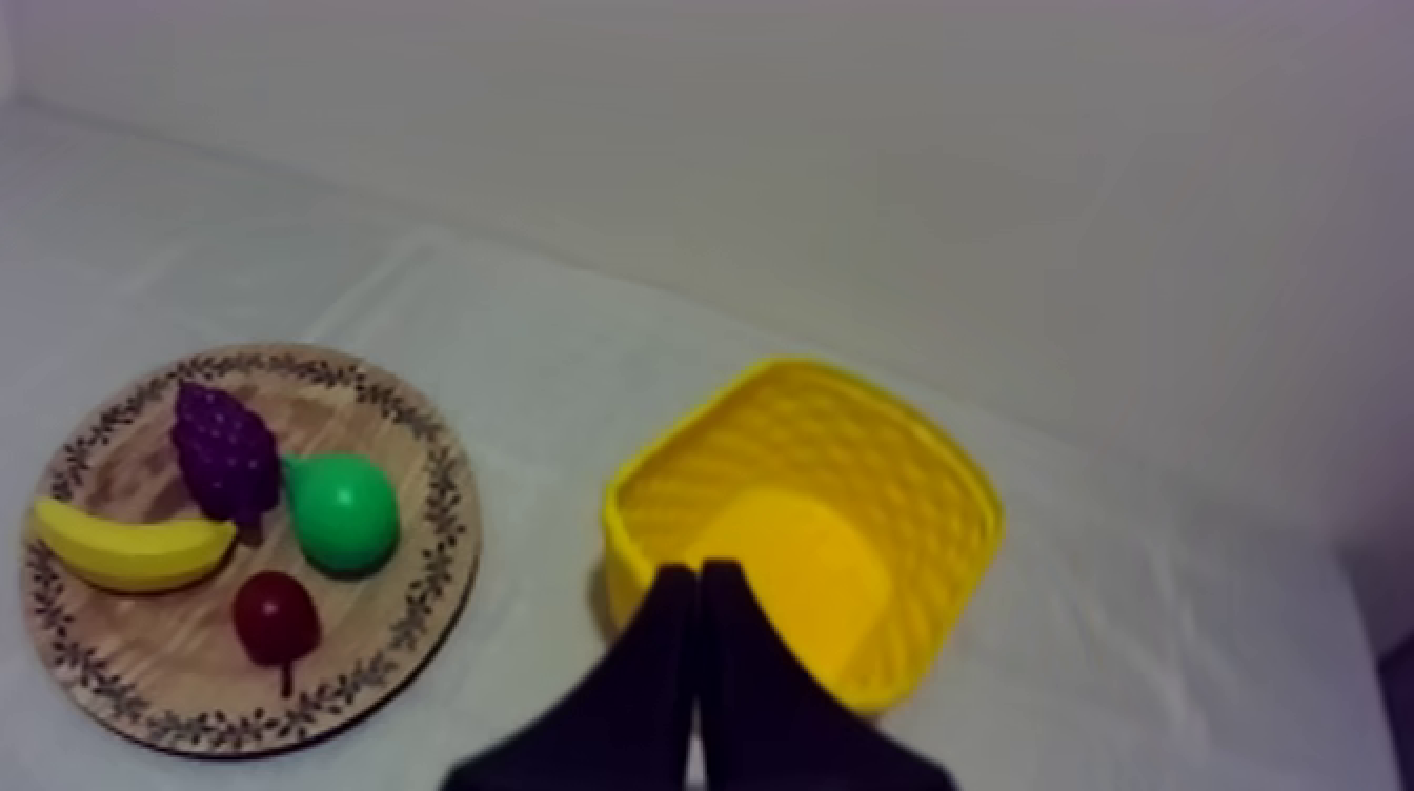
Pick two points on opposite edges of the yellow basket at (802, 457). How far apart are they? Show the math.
Physical size ≈ 19.3 cm
Edge pixels: (629, 462), (975, 586)
Size in pixels = √((975 − 629)² + (586 − 462)²) = 368 px
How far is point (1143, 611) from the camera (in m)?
0.557
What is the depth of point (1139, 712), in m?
0.489
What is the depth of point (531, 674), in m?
0.416
